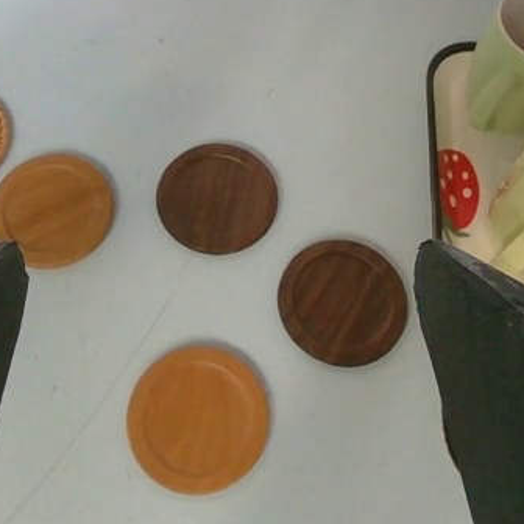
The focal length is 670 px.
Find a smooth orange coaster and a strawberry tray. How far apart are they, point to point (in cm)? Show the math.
Smooth orange coaster: pixel (198, 418), depth ≈ 42.7 cm
Strawberry tray: pixel (445, 114), depth ≈ 53.8 cm
Offset across the image ≈ 28.2 cm
Depth offset = 53.8 - 42.7 = 11.1 cm
Straight-line distance = √(offset across the image² + depth offset²) = √(28.2² + 11.1²) = 30.3 cm
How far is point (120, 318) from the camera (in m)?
0.46
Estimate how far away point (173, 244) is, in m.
0.49
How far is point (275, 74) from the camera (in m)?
0.56
